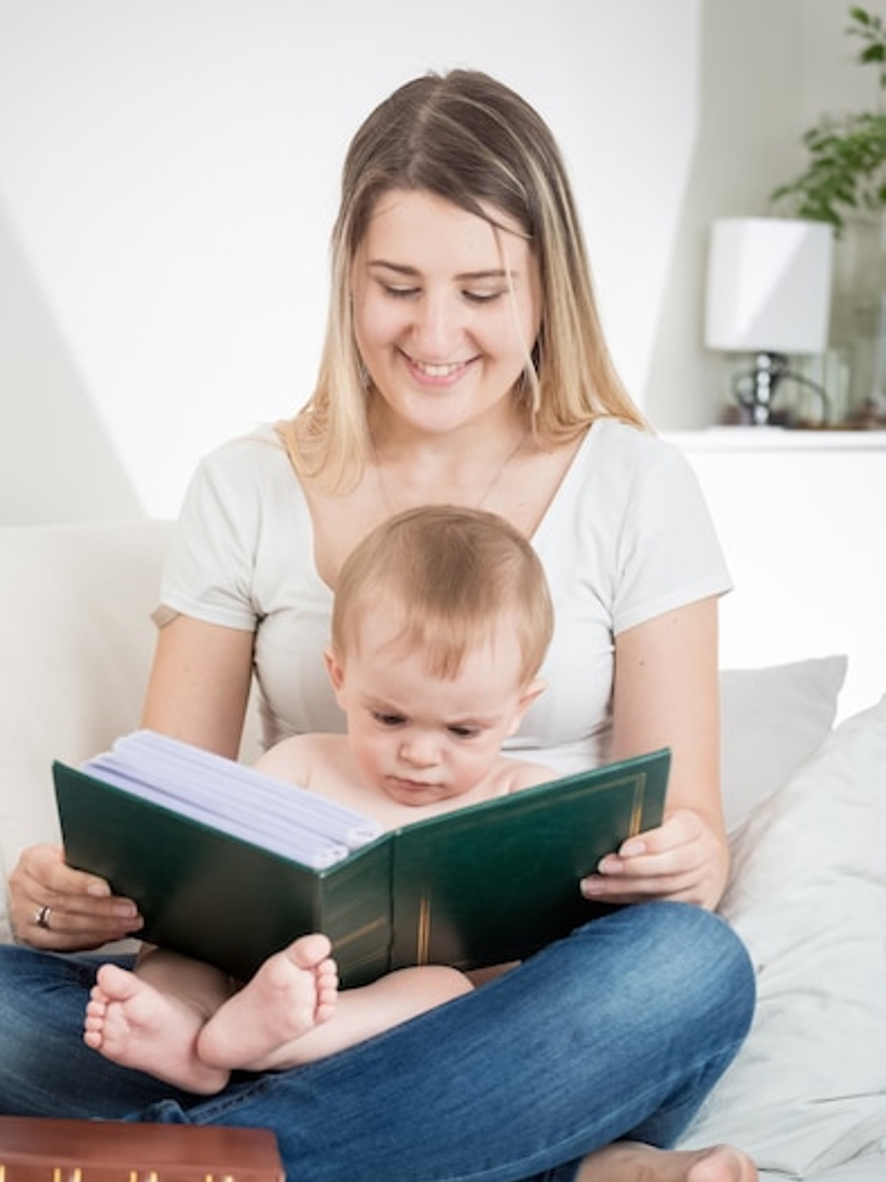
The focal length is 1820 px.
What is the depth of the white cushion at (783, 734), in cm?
222.1
